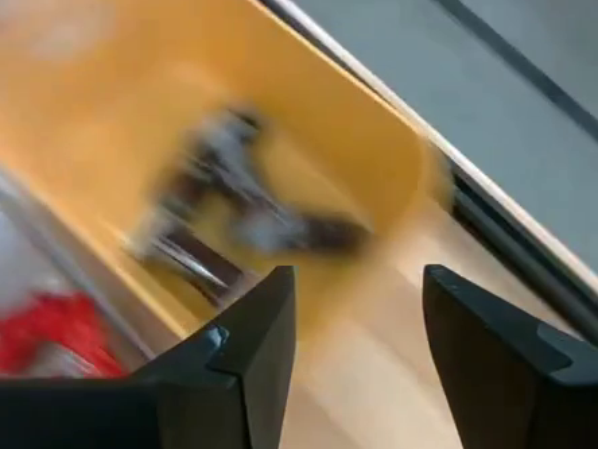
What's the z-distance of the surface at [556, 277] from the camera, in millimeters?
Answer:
253
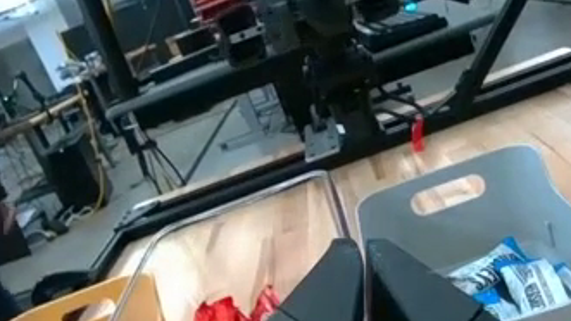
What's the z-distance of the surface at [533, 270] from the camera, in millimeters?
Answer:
347
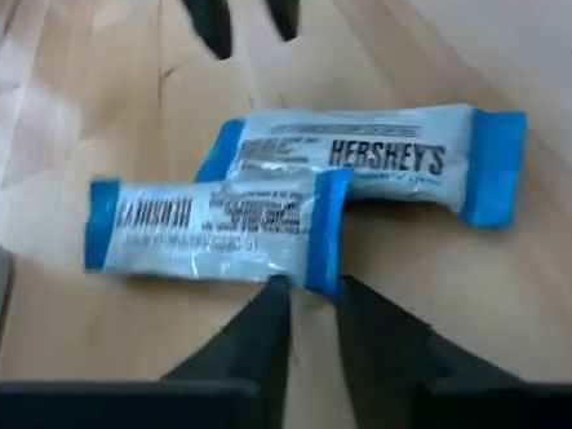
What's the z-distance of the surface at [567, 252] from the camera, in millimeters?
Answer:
95
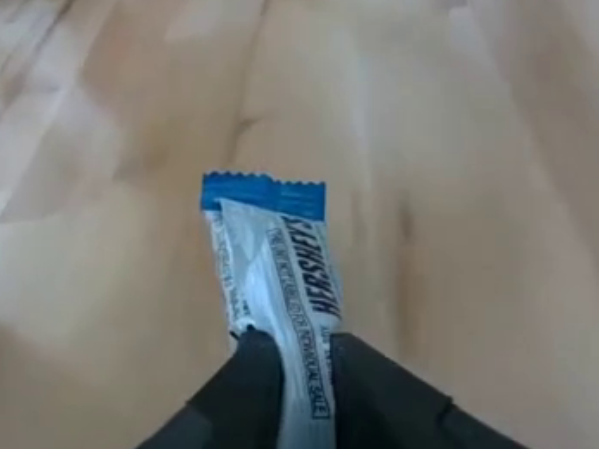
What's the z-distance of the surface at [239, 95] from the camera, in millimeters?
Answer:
216
